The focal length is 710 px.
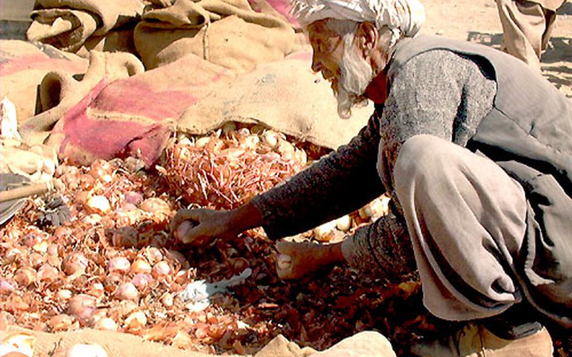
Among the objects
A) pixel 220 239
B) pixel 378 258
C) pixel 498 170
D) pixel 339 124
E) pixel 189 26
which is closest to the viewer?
pixel 498 170

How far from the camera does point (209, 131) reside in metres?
3.47

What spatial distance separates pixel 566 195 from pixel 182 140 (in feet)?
6.51

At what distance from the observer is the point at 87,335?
2043 millimetres

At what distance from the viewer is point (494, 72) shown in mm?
2096

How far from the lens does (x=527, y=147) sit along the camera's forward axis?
2.03 meters

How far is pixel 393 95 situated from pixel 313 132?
140 centimetres

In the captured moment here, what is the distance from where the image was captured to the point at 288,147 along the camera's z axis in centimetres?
336

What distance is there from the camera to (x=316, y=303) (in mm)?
2639

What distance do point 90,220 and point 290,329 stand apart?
107 centimetres

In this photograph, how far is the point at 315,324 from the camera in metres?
2.52

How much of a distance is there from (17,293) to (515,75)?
1.86 m

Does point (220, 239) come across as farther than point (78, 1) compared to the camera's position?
No

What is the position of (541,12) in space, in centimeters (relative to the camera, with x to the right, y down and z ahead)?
(193, -125, 536)

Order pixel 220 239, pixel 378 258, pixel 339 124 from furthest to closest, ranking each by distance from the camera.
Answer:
1. pixel 339 124
2. pixel 220 239
3. pixel 378 258

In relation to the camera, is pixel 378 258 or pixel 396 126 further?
pixel 378 258

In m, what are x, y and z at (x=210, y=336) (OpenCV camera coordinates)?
(-0.26, 0.54, 2.41)

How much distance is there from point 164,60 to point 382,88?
2279 millimetres

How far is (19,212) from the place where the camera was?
304 centimetres

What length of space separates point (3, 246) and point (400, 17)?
1777 mm

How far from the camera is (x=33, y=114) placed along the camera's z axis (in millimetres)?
4031

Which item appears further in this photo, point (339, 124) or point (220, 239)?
point (339, 124)

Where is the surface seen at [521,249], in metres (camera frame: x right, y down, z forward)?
(0.66, 0.20, 1.98)
